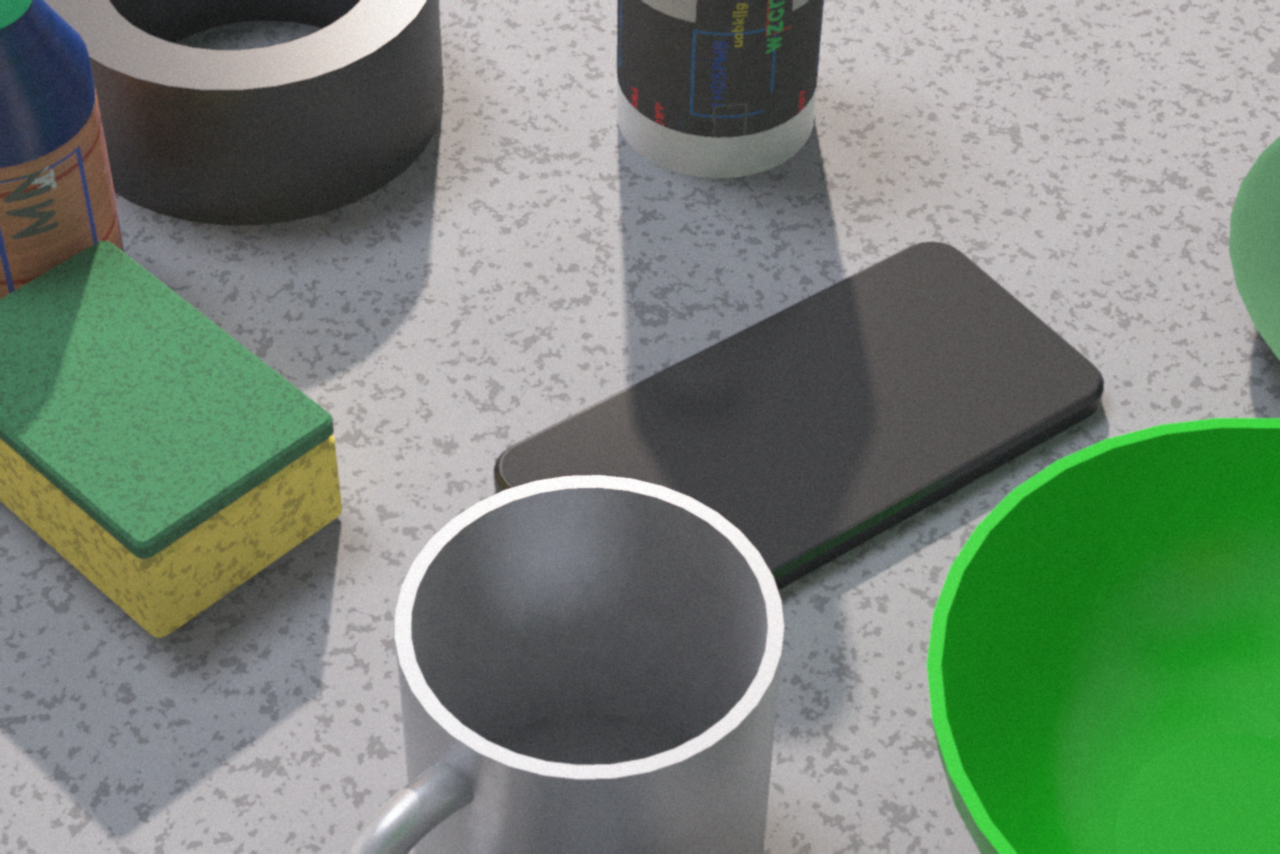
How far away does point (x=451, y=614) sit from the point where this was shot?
Roughly 53.0 cm from the viewpoint.
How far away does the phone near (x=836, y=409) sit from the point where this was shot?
Roughly 64.3 cm from the viewpoint.
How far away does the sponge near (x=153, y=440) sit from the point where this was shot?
Roughly 59.5 cm from the viewpoint.
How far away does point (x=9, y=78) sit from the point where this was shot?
Roughly 60.3 cm from the viewpoint.
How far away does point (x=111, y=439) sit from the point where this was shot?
Roughly 59.5 cm from the viewpoint.
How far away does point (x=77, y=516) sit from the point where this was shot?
Roughly 59.0 cm from the viewpoint.
